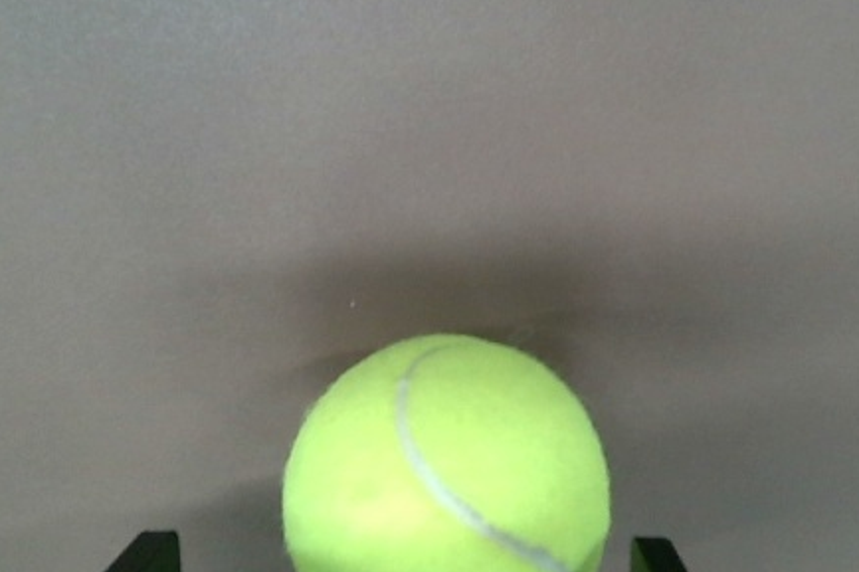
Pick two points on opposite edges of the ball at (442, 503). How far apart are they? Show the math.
True span ≈ 5.4 cm
Edges: (284, 503), (608, 503)
Span in pixels = 608 - 284 = 324 px
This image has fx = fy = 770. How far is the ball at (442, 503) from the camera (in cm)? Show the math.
Distance = focal length · true span / span in pixels = 770 · 5.4 / 324 = 12.8 cm
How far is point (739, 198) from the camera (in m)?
0.176
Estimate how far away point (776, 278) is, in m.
0.181
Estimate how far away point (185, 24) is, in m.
0.157
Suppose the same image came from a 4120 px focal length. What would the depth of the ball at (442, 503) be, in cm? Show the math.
Distance = focal length · true span / span in pixels = 4120 · 5.4 / 324 = 68.7 cm
